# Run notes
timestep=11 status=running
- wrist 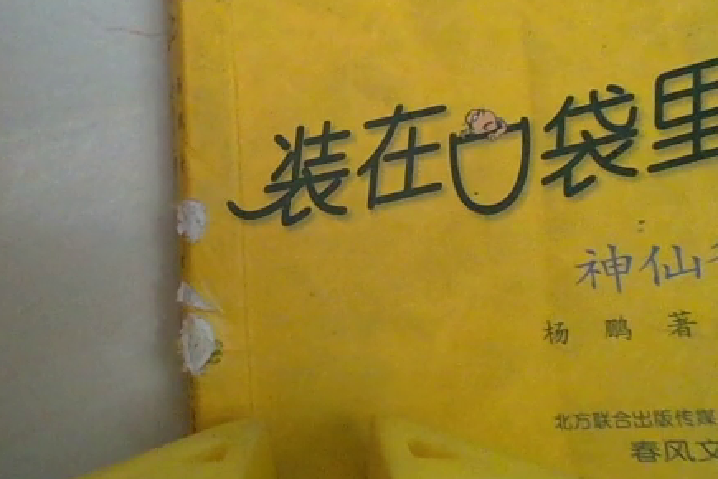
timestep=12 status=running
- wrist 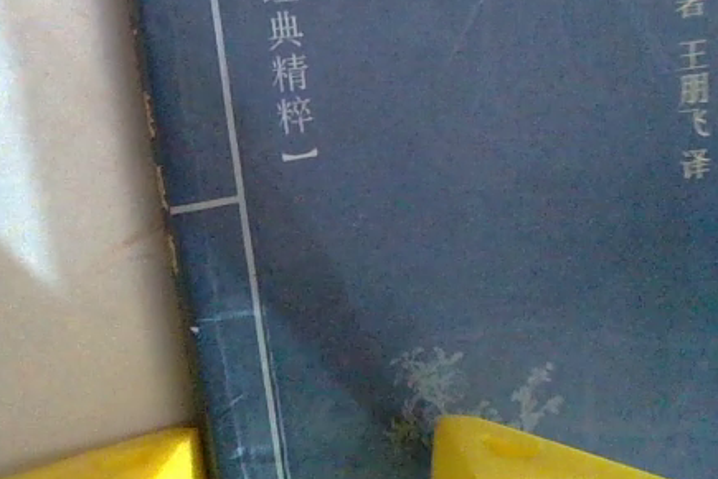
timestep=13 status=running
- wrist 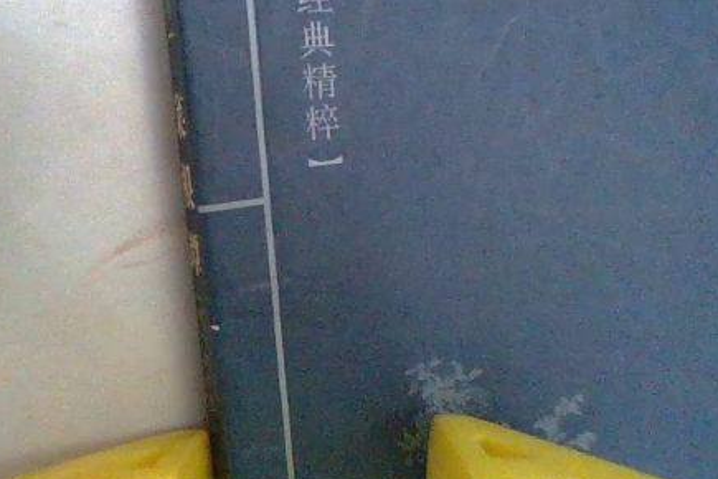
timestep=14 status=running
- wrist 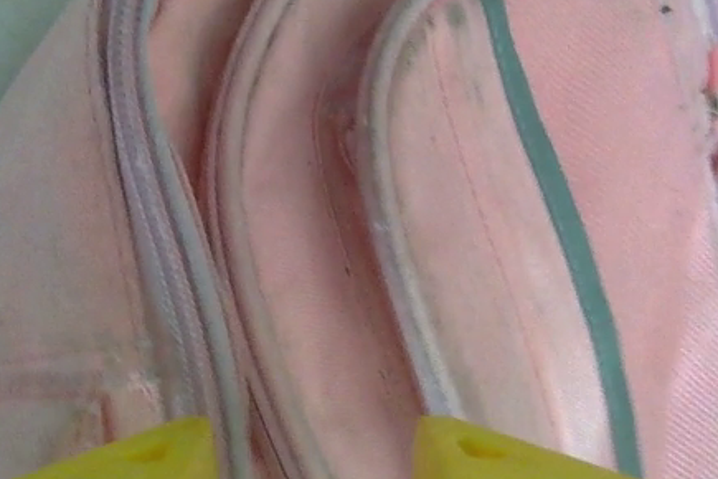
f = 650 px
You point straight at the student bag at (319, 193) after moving 1 mm right and 16 mm up.
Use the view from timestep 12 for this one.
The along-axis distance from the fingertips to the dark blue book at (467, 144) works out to 15 mm.
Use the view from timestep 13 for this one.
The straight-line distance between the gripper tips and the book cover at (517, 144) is 53 mm.
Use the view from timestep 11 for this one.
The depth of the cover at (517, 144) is 95 mm.
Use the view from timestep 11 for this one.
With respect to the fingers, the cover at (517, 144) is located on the right.
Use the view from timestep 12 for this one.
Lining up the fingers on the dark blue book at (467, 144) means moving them 21 mm right and 41 mm up.
